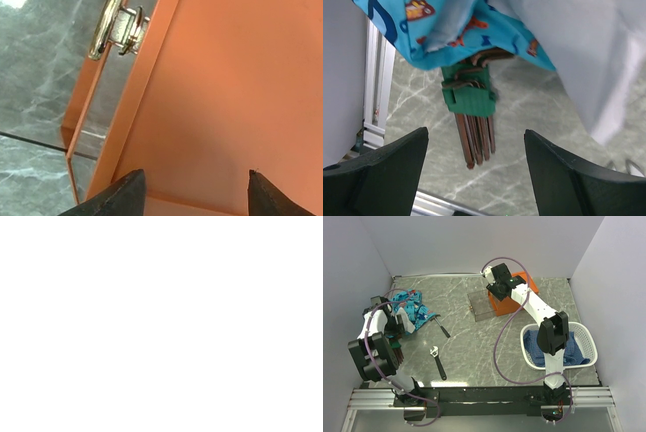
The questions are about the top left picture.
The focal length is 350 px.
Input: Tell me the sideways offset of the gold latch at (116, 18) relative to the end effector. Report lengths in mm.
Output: Left by 37 mm.
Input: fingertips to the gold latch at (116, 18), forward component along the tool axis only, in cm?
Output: 6.3 cm.
